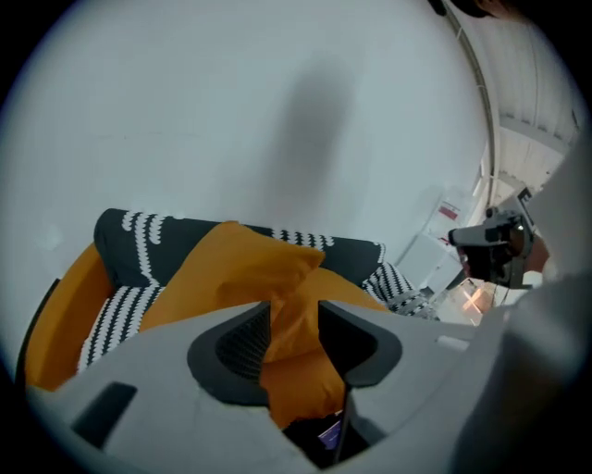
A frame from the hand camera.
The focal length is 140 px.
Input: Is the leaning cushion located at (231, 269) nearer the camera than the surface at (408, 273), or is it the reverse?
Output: leaning cushion located at (231, 269)
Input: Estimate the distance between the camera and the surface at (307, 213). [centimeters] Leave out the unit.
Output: 60.6
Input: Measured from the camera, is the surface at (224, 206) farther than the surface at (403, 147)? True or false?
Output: false
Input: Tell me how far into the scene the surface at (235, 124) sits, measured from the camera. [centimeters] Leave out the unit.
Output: 35.2
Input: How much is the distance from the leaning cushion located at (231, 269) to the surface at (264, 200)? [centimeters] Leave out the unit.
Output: 36.2
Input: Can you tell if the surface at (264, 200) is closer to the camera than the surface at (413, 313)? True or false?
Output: true
